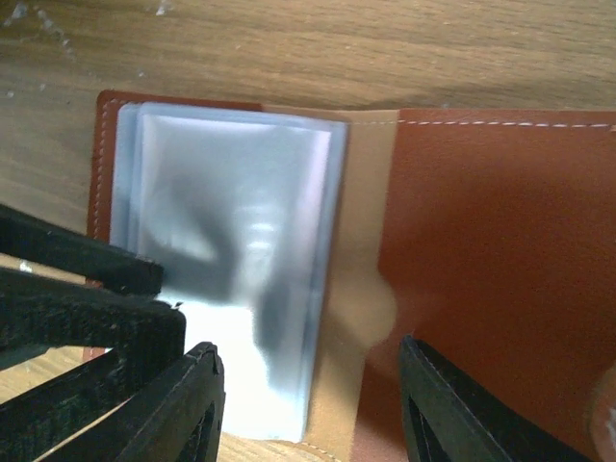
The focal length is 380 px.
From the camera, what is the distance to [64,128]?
0.135 meters

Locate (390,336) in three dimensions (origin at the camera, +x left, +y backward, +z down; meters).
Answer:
(-0.022, -0.104, 0.029)

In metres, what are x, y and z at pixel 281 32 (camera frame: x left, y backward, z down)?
(0.008, -0.114, -0.061)

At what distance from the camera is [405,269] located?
0.333 ft

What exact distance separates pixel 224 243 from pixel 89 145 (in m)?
0.067

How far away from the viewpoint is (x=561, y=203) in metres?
0.091

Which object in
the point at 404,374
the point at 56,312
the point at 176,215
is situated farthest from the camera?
the point at 176,215

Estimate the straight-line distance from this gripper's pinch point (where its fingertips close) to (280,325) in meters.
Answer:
0.018

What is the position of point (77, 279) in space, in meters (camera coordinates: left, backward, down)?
(0.083, -0.134, 0.017)

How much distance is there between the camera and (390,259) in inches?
4.03

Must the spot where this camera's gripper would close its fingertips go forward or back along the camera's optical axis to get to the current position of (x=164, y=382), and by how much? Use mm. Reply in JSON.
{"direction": "back", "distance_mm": 26}

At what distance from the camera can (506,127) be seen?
9.6 centimetres

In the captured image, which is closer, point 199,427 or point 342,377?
point 199,427

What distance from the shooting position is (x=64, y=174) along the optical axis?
136 millimetres

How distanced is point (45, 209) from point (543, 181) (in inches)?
6.43

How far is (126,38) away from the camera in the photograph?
0.127 meters

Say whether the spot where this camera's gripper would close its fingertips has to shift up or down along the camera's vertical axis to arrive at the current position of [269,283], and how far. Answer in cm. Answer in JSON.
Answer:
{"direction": "up", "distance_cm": 1.8}

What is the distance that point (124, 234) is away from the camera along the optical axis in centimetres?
12.1

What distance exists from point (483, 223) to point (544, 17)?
5.6cm

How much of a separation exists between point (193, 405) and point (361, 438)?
0.058m

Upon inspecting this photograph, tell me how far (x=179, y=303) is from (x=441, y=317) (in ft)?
0.257

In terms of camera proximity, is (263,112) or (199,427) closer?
(199,427)

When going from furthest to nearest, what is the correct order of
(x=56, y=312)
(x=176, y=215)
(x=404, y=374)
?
1. (x=176, y=215)
2. (x=404, y=374)
3. (x=56, y=312)

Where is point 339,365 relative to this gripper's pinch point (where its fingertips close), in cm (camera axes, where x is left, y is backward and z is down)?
(-0.8, -1.3, 0.6)

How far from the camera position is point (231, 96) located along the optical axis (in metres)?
0.119

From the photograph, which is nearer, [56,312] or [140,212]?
[56,312]

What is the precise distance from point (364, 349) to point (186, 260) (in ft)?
0.195
